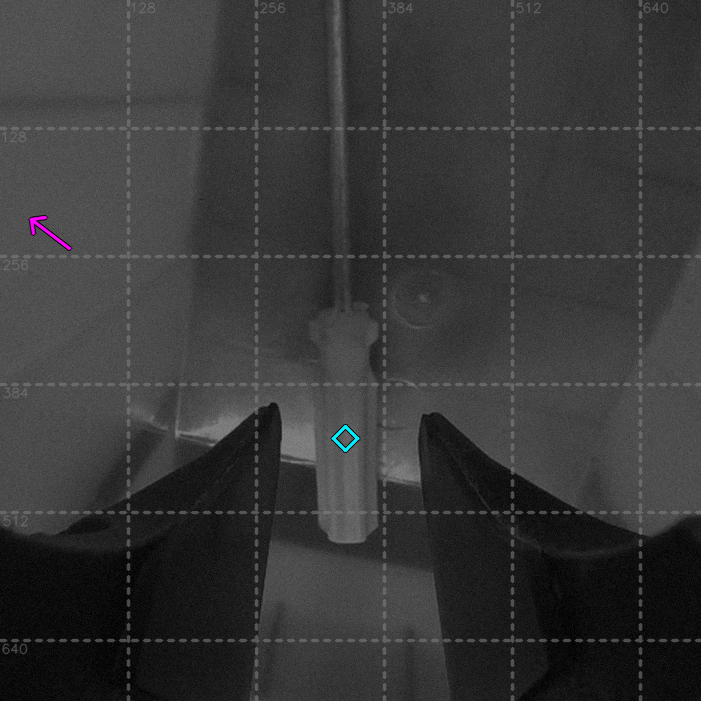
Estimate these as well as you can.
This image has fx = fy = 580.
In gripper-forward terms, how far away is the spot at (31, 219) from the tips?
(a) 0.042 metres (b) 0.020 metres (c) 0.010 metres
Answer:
(a) 0.042 metres
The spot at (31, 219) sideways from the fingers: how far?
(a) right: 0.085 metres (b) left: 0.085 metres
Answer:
(b) left: 0.085 metres
